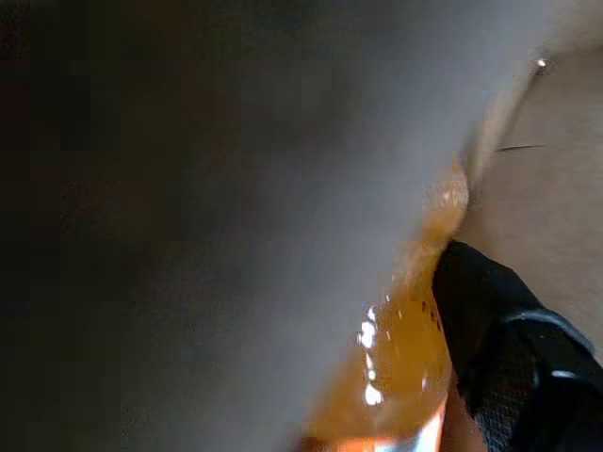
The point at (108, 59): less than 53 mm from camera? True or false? false
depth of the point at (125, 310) About 75 mm from the camera.
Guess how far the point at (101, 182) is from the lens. I'd say 72 mm.
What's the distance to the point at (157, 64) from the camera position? Roughly 73 mm.
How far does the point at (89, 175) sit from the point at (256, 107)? Somewhere around 38 mm.
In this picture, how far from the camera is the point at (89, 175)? About 72 mm.
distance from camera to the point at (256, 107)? 84 mm.
